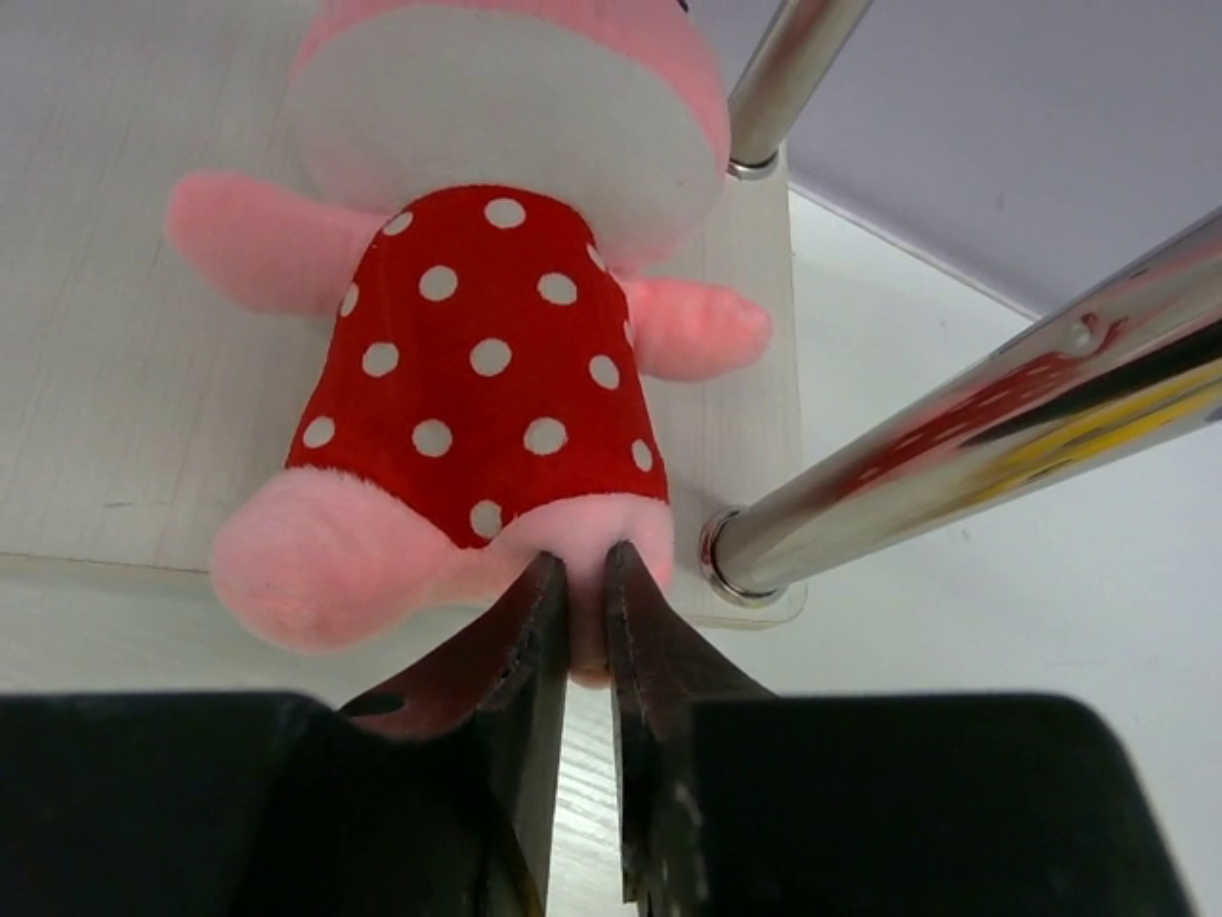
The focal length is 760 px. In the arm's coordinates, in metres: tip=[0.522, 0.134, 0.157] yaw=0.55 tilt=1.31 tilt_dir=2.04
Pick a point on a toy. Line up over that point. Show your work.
Toy: at (506, 153)
Going straight down, the gripper lands at: (588, 561)
Gap right in the image ≈ -0.023 m
Gap up in the image ≈ 0.082 m
Image right, in the arm's axes = (cos(yaw), sin(yaw)) = (cos(0.55), sin(0.55)) = (0.853, 0.523)
Image up, in the arm's axes = (-sin(yaw), cos(yaw)) = (-0.523, 0.853)
Move = gap right · image right + gap up · image up = -0.023 · (0.853, 0.523) + 0.082 · (-0.523, 0.853) = (-0.063, 0.058) m
New position = tip + move = (0.522, 0.134) + (-0.063, 0.058) = (0.459, 0.192) m
Length of the move = √((-0.063)² + 0.058²) = 0.086 m
Lined up before the move (within 0.02 m)? 0.086 ≥ 0.02, so no
